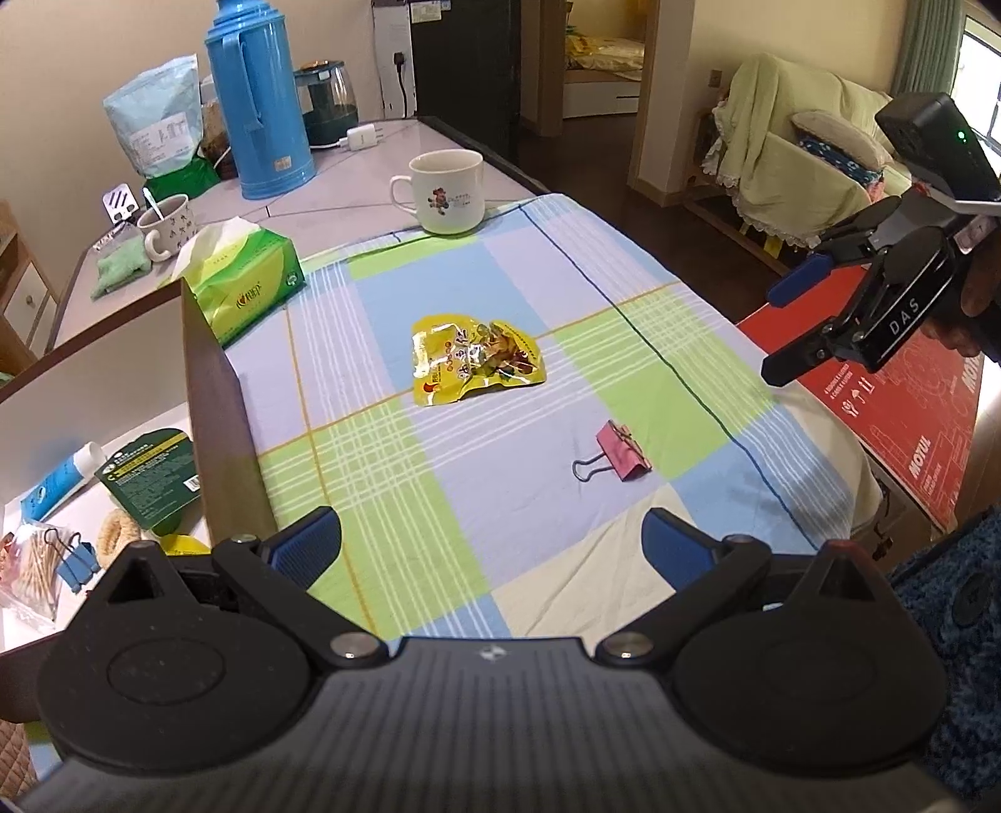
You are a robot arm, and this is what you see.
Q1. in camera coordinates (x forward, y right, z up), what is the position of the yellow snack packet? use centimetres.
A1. (37.6, -1.4, 2.9)

